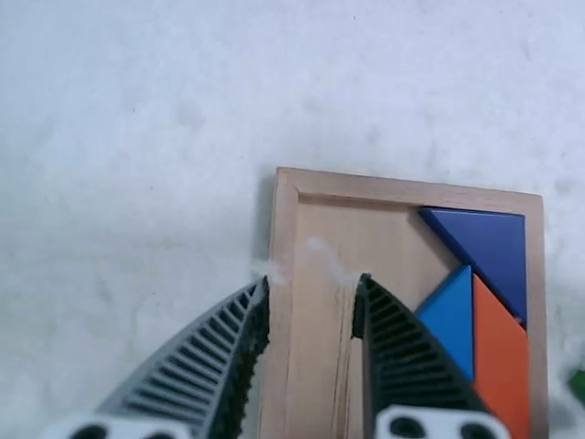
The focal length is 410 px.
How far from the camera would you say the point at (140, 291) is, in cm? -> roughly 14.6 cm
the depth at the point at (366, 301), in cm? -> roughly 12.2 cm
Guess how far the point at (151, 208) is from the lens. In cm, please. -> roughly 14.9 cm
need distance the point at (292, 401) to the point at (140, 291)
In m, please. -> roughly 0.067 m
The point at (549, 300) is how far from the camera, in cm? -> roughly 17.3 cm
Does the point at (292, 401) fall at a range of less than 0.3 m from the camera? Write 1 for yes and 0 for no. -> 1
